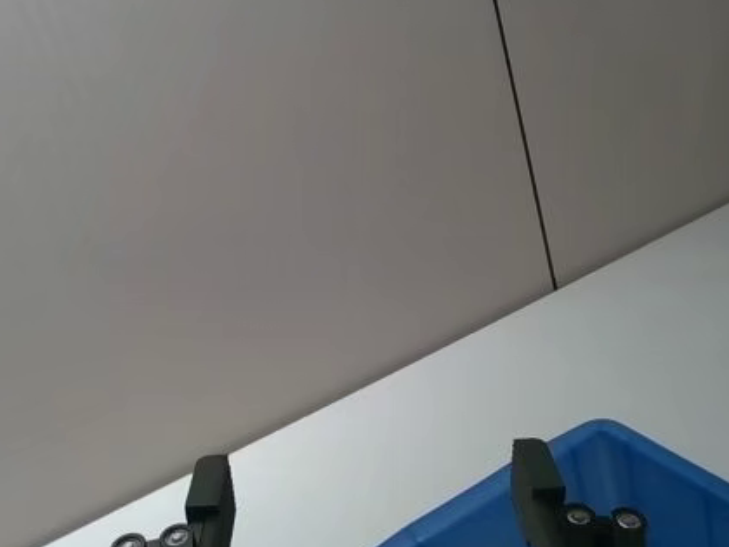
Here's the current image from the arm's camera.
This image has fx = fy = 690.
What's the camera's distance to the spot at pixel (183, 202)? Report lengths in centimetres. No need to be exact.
roughly 52 centimetres
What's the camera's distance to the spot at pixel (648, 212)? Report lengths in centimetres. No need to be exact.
roughly 73 centimetres
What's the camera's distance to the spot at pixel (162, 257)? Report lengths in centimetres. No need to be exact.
roughly 53 centimetres
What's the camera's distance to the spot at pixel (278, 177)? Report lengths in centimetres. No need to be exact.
roughly 55 centimetres
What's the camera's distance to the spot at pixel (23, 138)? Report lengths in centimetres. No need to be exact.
roughly 47 centimetres
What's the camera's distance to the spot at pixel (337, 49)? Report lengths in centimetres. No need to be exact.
roughly 55 centimetres
